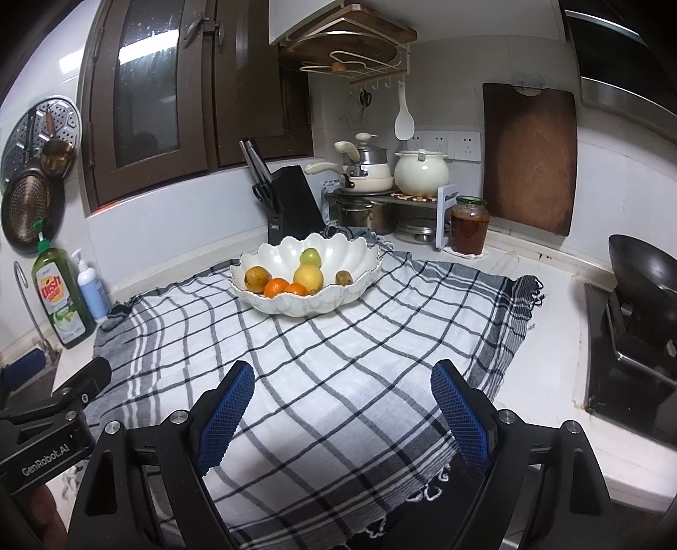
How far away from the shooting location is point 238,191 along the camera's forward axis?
2.193 ft

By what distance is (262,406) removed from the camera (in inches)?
10.57

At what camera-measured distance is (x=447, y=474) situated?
0.703ft

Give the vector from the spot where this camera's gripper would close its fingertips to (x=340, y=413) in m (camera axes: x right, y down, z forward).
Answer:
(-0.003, 0.097, 0.135)

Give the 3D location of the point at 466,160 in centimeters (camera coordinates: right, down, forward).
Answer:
(36.4, -38.4, 63.8)

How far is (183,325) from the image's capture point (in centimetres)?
41.9

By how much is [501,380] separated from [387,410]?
0.473 feet

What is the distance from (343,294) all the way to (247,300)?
160mm

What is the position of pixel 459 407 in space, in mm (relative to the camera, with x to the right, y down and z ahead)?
(41, 41, 79)

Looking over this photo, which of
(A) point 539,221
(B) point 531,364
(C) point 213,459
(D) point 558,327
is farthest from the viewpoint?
(A) point 539,221

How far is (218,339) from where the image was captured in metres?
0.381

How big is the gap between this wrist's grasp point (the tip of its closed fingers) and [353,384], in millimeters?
183

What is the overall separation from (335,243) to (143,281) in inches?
20.20

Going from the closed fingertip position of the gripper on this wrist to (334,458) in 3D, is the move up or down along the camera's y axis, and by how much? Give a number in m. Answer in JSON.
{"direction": "down", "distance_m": 0.128}

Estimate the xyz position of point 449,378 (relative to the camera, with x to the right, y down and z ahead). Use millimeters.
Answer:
(42, 34, 91)

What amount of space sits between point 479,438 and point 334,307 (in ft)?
1.119

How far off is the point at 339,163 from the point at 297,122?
21.8 centimetres

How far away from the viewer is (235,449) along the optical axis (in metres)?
0.217

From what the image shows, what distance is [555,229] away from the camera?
19.55 inches

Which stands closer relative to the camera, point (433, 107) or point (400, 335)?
point (400, 335)

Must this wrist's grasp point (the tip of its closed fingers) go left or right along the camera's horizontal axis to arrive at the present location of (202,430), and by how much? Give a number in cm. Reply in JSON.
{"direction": "left", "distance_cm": 4.4}

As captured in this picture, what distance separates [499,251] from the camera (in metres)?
0.651

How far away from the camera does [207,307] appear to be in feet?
1.550

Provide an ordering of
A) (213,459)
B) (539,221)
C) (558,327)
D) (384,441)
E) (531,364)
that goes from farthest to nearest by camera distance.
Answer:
(539,221) > (558,327) > (531,364) > (384,441) > (213,459)

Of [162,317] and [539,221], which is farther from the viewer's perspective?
[539,221]

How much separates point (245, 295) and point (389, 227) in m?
0.546
